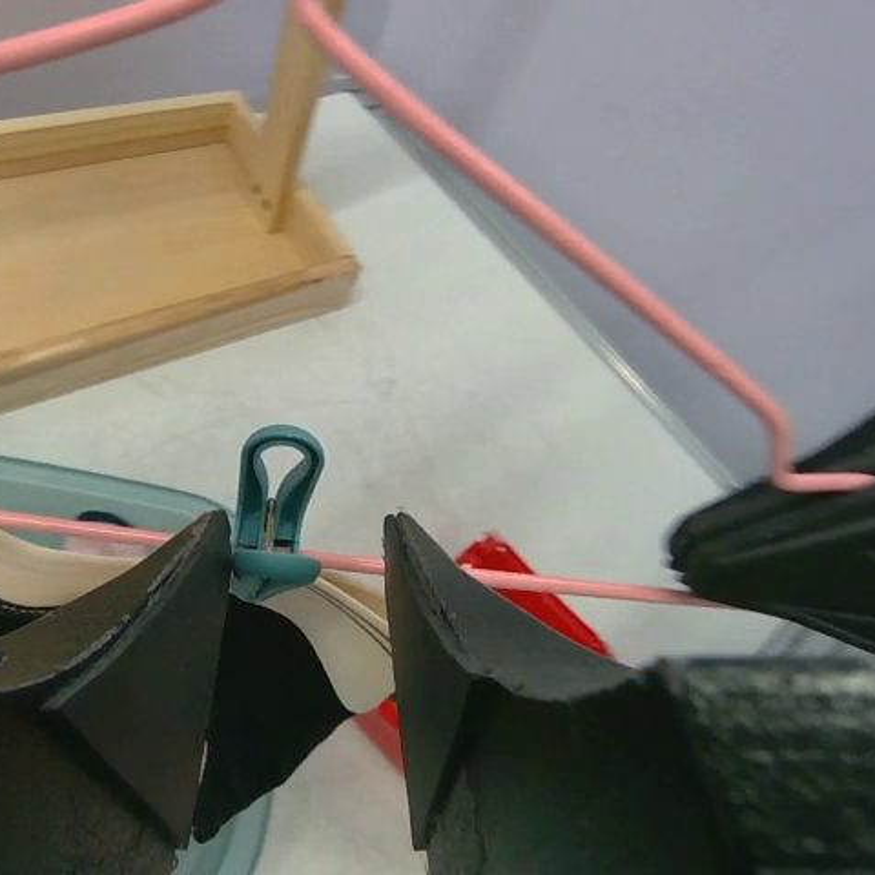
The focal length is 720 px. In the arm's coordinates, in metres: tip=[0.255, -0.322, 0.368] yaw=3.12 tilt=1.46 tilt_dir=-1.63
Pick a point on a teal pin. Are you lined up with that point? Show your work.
Teal pin: pixel (274, 511)
Spot straight below the gripper: (293, 554)
Offset right in the picture ≈ -0.004 m
Offset up in the picture ≈ 0.011 m
Picture right, in the arm's axes = (cos(yaw), sin(yaw)) = (cos(3.12), sin(3.12)) = (-1.000, 0.022)
Picture up, in the arm's axes = (-sin(yaw), cos(yaw)) = (-0.022, -1.000)
Move = offset right × picture right + offset up × picture up = -0.004 × (-1.000, 0.022) + 0.011 × (-0.022, -1.000) = (0.004, -0.011) m
Target = tip + move = (0.255, -0.322) + (0.004, -0.011) = (0.259, -0.333) m
Distance to move = √(0.004² + (-0.011)²) = 0.012 m
Lined up (within 0.02 m)? 0.012 < 0.02, so yes
